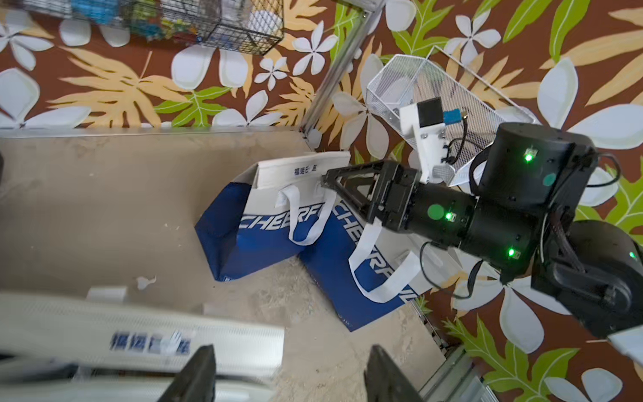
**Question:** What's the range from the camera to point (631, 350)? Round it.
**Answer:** Maybe 25 cm.

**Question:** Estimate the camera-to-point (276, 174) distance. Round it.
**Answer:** Point (276, 174) sits about 39 cm away.

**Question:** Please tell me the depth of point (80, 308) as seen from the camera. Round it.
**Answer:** About 17 cm.

